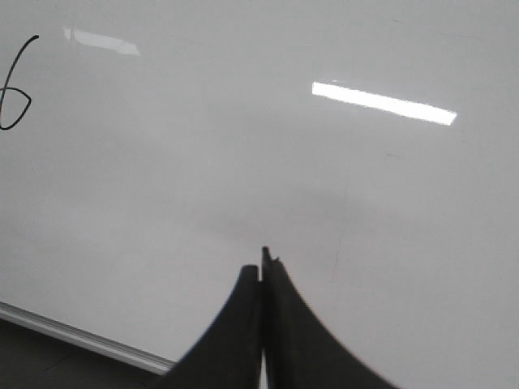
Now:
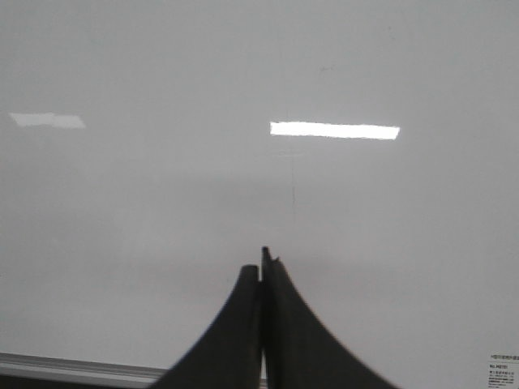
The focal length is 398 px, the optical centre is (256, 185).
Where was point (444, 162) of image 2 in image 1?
[483, 265]
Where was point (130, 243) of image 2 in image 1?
[188, 266]
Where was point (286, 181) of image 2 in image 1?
[333, 247]
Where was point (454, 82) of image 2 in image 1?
[512, 196]
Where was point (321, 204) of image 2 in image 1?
[360, 274]
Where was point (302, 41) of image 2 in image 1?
[375, 127]
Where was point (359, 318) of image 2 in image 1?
hidden
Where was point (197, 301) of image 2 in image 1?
hidden
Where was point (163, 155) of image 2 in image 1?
[229, 199]
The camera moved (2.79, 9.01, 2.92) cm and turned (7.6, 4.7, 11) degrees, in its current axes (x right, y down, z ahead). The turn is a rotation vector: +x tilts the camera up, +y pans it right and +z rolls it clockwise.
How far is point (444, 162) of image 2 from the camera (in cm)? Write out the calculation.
In image 1: (483, 265)
Lens distortion: small
Without the rotation = (483, 265) rotated by (-7.6, -4.7, -11) degrees = (463, 275)
Shift in y = 275 − 162 = 113 px
Pixels from centre = 275 − 185 = 90 px
Depth = (focal length × move down − pixels from centre × move ahead) / shift = (398 × 9.01 − 90 × 2.92) / 113 = (3585.98 − 262.8) / 113 = 3323.18 / 113 = 29.4 cm
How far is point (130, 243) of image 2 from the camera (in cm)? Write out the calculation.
In image 1: (188, 266)
Lens distortion: small
Without the rotation = (188, 266) rotated by (-7.6, -4.7, -11) degrees = (174, 340)
Shift in y = 340 − 243 = 97 px
Pixels from centre = 340 − 185 = 155 px
Depth = (focal length × move down − pixels from centre × move ahead) / shift = (398 × 9.01 − 155 × 2.92) / 97 = (3585.98 − 452.6) / 97 = 3133.38 / 97 = 32.3 cm
